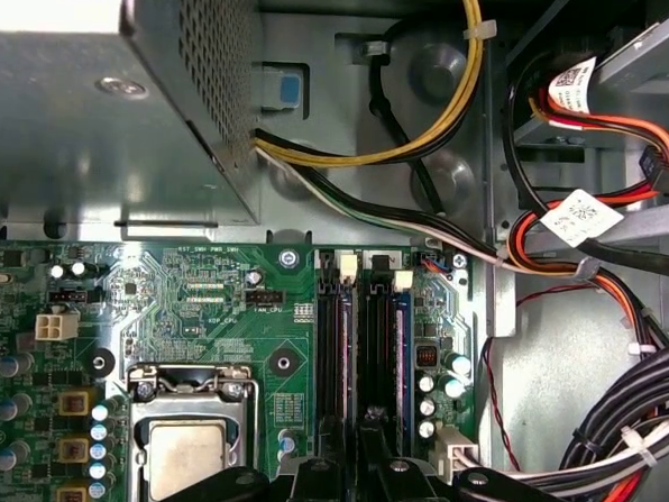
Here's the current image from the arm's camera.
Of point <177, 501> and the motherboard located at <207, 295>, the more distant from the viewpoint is the motherboard located at <207, 295>.
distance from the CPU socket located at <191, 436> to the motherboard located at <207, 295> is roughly six centimetres
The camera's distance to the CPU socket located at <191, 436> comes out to seventeen centimetres.
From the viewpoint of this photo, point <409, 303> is seventeen centimetres away.
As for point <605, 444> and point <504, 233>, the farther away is point <504, 233>.
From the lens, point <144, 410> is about seventeen centimetres away.
